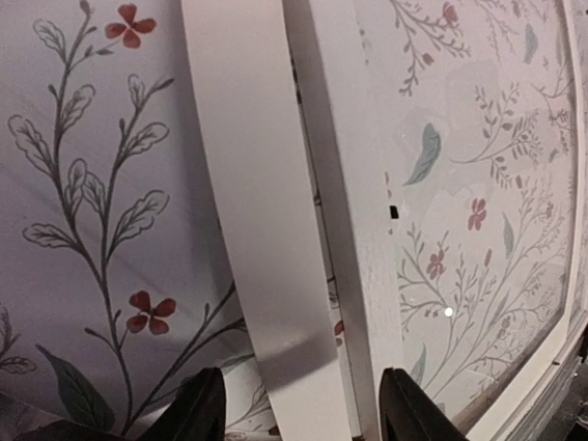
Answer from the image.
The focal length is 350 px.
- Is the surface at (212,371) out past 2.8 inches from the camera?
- yes
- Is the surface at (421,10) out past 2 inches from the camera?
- yes
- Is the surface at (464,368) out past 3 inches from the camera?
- yes
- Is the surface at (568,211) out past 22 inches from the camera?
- no
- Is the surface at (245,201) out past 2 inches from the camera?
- yes
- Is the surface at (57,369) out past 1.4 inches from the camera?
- yes
